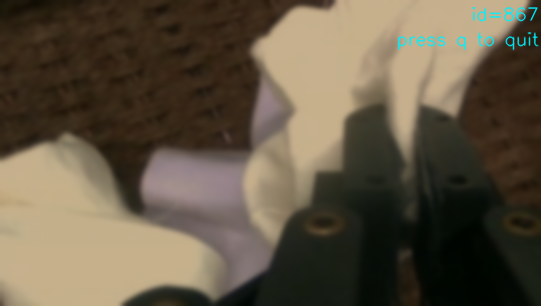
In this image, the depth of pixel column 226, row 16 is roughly 0.238 m.
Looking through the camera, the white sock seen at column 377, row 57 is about 0.122 m away.
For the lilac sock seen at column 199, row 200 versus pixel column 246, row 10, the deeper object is pixel column 246, row 10.
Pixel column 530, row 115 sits 0.236 m from the camera.
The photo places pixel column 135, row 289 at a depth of 0.178 m.
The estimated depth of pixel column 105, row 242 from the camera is 0.178 m.
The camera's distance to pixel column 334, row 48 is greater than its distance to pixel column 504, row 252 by 0.083 m.
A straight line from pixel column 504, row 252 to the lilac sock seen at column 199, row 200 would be 0.147 m long.
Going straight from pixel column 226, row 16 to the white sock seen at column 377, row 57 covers 0.132 m.
